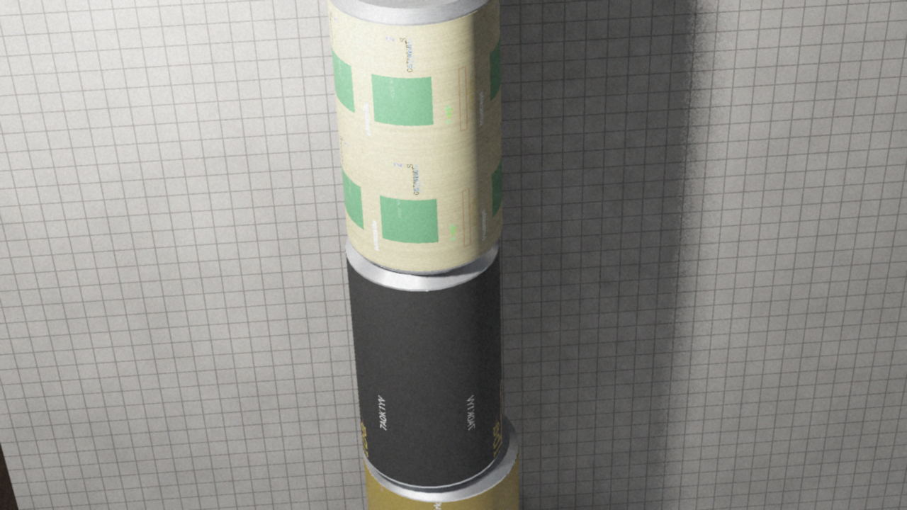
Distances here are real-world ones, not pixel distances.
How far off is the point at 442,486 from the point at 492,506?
32mm

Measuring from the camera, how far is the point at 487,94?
23.97 inches

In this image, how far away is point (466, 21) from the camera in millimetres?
581

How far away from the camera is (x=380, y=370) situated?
0.680 m

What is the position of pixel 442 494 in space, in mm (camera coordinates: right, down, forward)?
(-5, 110, 718)

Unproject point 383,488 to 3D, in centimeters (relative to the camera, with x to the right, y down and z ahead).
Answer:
(-3.2, 10.8, 72.9)

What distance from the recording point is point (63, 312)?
769 millimetres

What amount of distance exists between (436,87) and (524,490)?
0.338 metres

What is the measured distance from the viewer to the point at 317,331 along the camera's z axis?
788mm

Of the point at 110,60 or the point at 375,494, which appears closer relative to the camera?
the point at 110,60

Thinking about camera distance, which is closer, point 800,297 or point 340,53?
point 340,53

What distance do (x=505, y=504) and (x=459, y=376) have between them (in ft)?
0.307

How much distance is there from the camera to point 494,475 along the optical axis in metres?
0.727

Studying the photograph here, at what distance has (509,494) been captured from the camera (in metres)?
0.742

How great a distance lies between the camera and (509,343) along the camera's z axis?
31.57 inches

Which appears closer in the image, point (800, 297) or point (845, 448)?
point (800, 297)

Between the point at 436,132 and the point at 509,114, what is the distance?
0.124 metres
